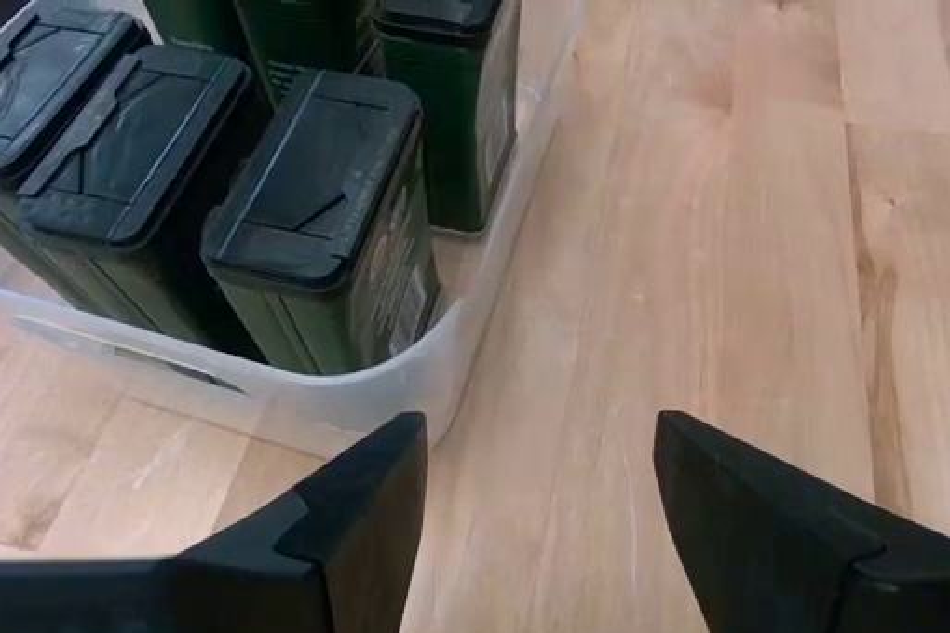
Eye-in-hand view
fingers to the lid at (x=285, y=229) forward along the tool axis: 19 millimeters
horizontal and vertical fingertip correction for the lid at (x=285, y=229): Left: 47 millimeters, then up: 36 millimeters
